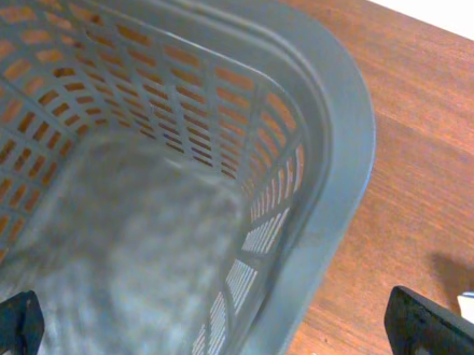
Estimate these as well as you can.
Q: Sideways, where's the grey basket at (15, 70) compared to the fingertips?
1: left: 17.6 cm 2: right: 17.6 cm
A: 1
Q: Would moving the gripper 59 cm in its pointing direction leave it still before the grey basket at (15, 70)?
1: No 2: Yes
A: 1
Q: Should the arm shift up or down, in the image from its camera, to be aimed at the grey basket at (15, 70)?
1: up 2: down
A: 1
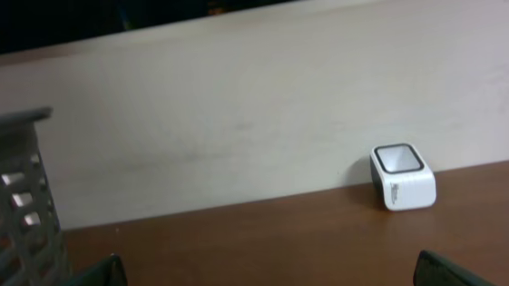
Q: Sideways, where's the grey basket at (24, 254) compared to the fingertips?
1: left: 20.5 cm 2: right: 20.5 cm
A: 1
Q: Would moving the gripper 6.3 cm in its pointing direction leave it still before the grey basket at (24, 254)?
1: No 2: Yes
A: 2
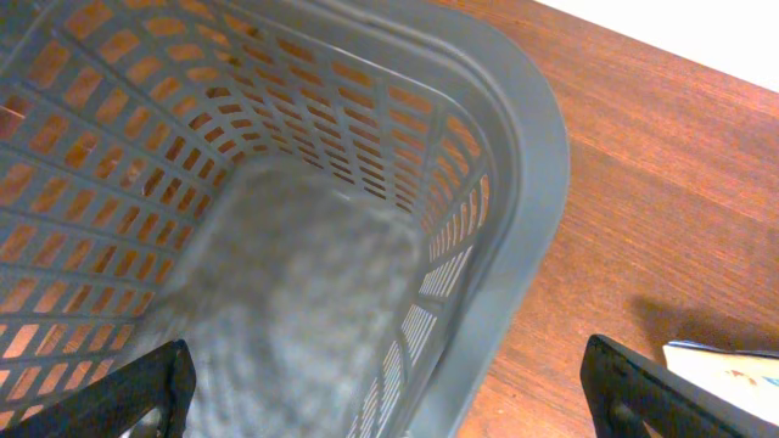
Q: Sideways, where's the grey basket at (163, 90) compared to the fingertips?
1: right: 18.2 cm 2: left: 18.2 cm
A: 2
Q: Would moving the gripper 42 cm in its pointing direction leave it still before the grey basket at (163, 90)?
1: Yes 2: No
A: 2
